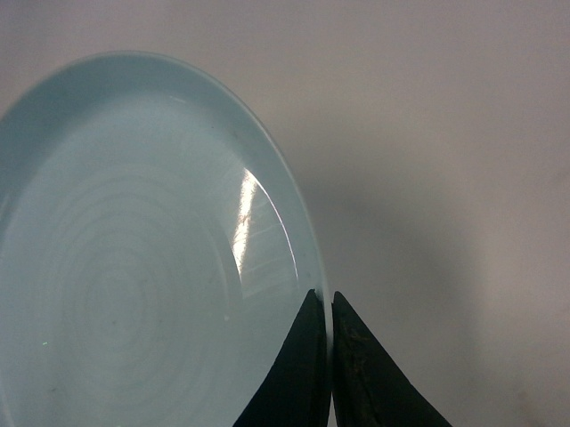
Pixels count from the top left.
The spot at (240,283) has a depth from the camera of 11.6 centimeters.
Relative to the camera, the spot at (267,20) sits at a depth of 22.6 centimeters.
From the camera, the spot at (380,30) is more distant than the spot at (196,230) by 6.7 centimeters.
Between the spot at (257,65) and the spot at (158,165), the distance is 12.1 centimeters.
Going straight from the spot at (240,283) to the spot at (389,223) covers 8.1 centimeters.
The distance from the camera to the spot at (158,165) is 13.3 centimeters.
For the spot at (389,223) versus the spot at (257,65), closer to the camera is the spot at (389,223).
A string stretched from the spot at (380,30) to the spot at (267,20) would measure 7.7 centimeters.
